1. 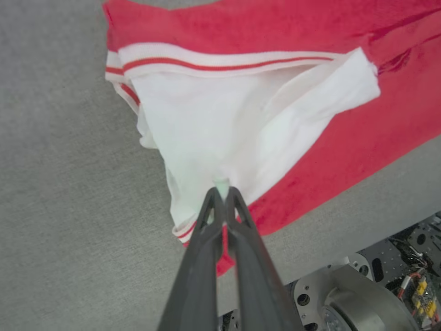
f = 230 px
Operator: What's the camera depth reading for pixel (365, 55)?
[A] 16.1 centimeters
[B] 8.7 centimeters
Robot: A
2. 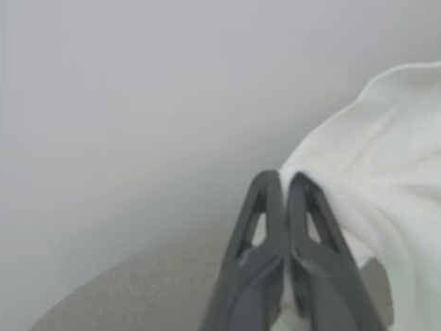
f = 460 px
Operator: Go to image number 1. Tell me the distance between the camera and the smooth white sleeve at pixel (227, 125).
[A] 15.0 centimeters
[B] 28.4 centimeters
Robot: A
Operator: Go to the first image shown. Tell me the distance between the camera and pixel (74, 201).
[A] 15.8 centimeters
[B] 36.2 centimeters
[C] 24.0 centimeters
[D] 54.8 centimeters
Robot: A
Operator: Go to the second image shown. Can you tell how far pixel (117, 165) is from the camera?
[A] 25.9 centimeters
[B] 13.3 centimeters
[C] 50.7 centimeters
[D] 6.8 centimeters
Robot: C
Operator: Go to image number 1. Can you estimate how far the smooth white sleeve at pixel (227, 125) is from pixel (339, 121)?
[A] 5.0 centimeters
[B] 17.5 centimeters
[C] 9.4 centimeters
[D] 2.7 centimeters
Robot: C
